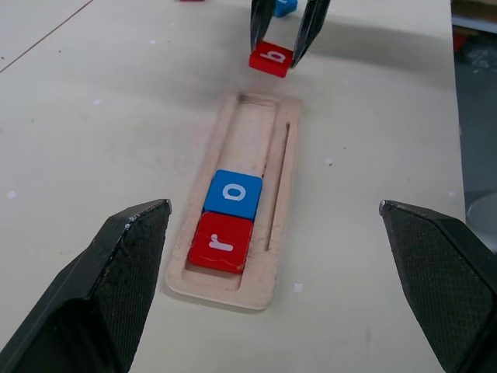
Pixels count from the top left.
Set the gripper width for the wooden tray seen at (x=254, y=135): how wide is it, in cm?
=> ~5.9 centimeters
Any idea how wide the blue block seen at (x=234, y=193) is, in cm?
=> ~3.1 centimeters
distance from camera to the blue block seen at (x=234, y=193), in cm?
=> ~18.7 centimeters
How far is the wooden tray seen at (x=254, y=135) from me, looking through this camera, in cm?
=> ~21.9 centimeters
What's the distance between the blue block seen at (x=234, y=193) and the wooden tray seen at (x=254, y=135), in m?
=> ~0.053 meters
